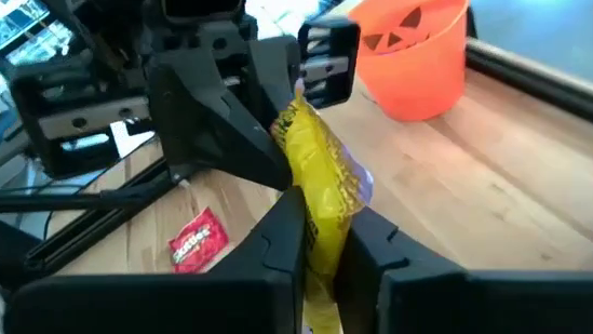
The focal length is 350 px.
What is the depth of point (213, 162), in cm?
16.4
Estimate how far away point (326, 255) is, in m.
0.085
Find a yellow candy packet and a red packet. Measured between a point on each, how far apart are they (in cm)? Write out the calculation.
Yellow candy packet: at (335, 182), depth: about 9.3 cm
Red packet: at (200, 241), depth: about 45.4 cm
Gap in the image plane: about 17.2 cm
Depth gap = 45.4 - 9.3 = 36.1 cm
Total distance = sqrt(gap in the image plane^2 + depth gap^2) = sqrt(17.2^2 + 36.1^2) = 40.0 cm
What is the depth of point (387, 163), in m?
0.411
